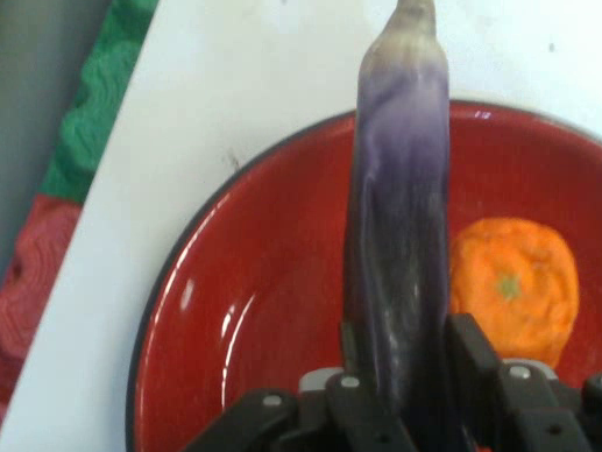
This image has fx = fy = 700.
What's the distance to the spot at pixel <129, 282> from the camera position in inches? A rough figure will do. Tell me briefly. Maybe 12 inches.
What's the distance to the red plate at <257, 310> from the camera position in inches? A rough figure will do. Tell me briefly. Maybe 12 inches.
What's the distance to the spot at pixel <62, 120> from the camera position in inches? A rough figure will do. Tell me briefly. Maybe 23 inches.
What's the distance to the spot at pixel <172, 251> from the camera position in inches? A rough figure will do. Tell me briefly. Maybe 11 inches.
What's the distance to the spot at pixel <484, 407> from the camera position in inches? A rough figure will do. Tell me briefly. Maybe 6 inches.
